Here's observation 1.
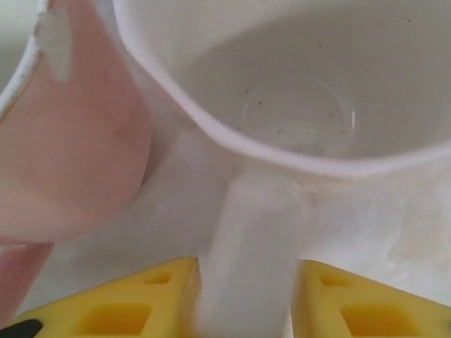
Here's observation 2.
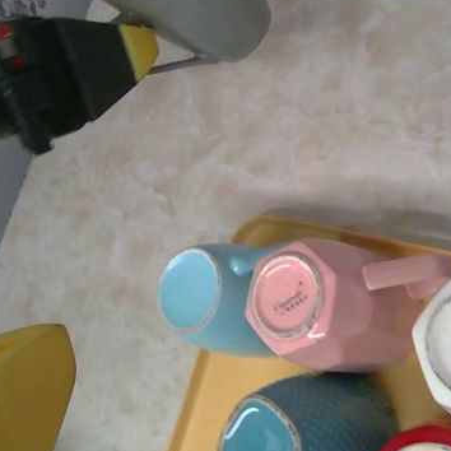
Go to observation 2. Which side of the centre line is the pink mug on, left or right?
right
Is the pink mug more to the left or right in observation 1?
left
